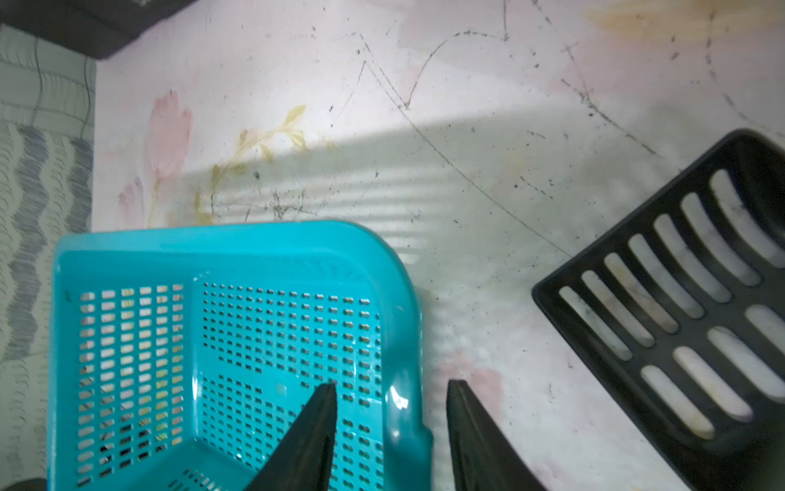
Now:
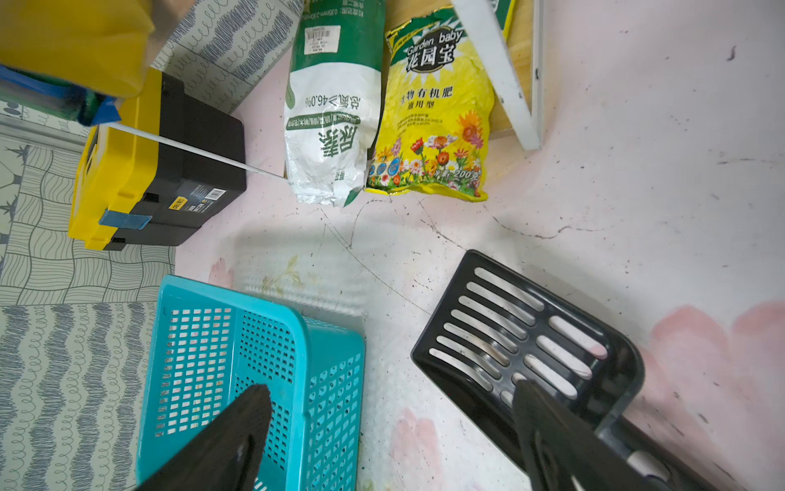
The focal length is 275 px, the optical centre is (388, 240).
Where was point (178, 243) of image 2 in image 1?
[101, 55]
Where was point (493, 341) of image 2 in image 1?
[666, 297]
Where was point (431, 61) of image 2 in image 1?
out of view
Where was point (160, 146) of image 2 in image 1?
out of view
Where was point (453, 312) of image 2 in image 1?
[631, 238]
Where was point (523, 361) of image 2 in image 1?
[708, 335]
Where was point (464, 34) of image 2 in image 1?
out of view
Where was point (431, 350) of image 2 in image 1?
[564, 290]
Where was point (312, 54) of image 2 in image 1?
out of view
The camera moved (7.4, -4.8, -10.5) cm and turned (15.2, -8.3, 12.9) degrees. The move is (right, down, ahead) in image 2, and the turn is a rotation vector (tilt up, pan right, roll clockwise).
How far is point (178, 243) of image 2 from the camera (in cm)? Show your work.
Match in image 1: (101, 55)
Lens distortion: small, but non-square pixels can throw off triangulation
Depth ≈ 64.7 cm
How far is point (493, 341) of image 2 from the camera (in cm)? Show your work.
Match in image 1: (666, 297)
Lens distortion: small
Without the rotation = (666, 297) rotated by (-15.2, 8.3, -12.9) degrees = (804, 309)
Disparity in x = 804 - 493 = 311 px
Pixels from centre = 804 - 388 = 416 px
Depth = (focal length × move right - pixels from centre × move ahead) / disparity = (275 × 7.4 - 416 × (-10.5)) / 311 = (2035 - (-4368)) / 311 = 6403 / 311 = 20.6 cm
